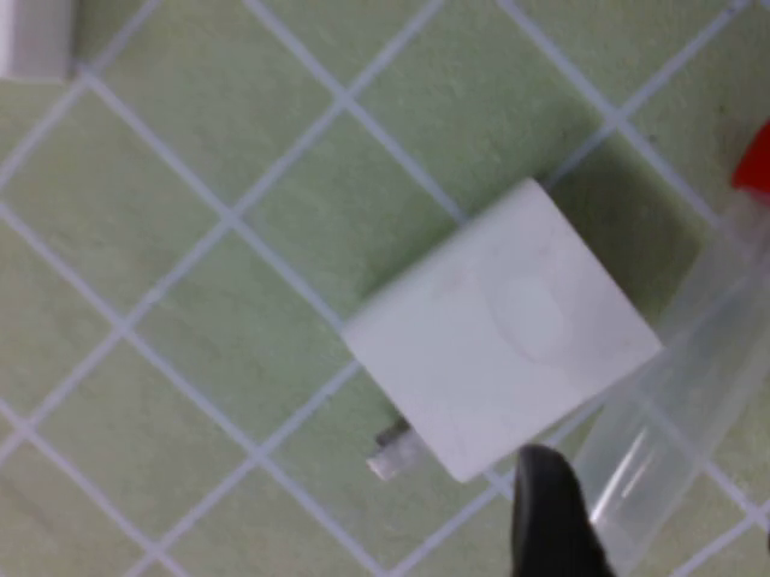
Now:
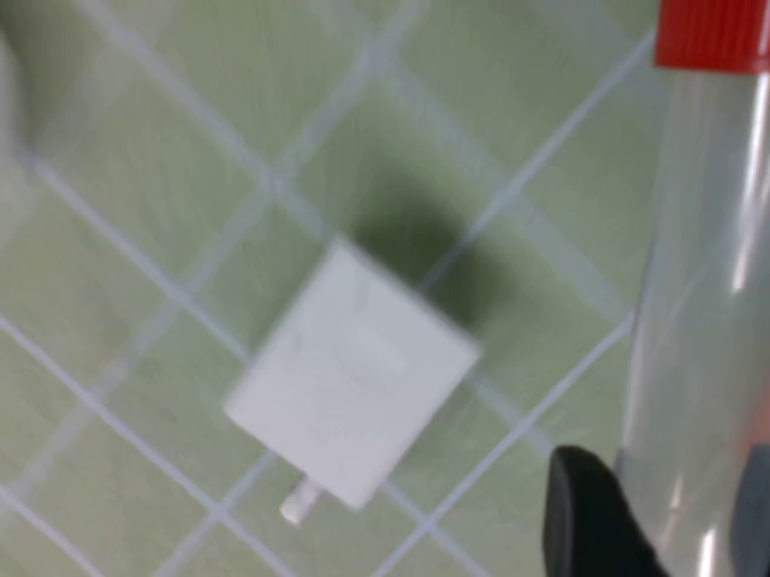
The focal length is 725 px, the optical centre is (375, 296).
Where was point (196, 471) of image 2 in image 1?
[235, 410]
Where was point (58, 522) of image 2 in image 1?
[81, 456]
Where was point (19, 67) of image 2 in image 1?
out of view
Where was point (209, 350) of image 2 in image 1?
[254, 274]
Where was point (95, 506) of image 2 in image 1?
[122, 441]
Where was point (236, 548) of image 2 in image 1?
[277, 497]
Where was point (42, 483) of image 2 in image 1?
[64, 413]
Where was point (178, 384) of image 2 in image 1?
[217, 311]
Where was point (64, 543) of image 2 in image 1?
[87, 479]
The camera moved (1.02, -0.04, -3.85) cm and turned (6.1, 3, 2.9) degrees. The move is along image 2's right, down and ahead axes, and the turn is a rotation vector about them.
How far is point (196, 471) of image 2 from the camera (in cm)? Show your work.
Match in image 1: (235, 410)
Lens distortion: small
Corrected for the turn = (235, 410) rotated by (-6.1, -3, -2.9) degrees = (200, 501)
Parallax in y = 501 − 471 = 30 px
Pixels from centre = 501 − 296 = 205 px
Depth = (focal length × move down − pixels from centre × move ahead) ÷ parallax = (725 × (-0.04) − 205 × (-3.85)) ÷ 30 = (-29 − (-789.25)) ÷ 30 = 760.25 ÷ 30 = 25.3 cm
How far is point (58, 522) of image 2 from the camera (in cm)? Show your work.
Match in image 1: (81, 456)
Lens distortion: small
Corrected for the turn = (81, 456) rotated by (-6.1, -3, -2.9) degrees = (37, 561)
Parallax in y = 561 − 522 = 39 px
Pixels from centre = 561 − 296 = 265 px
Depth = (focal length × move down − pixels from centre × move ahead) ÷ parallax = (725 × (-0.04) − 265 × (-3.85)) ÷ 39 = (-29 − (-1020.25)) ÷ 39 = 991.25 ÷ 39 = 25.4 cm
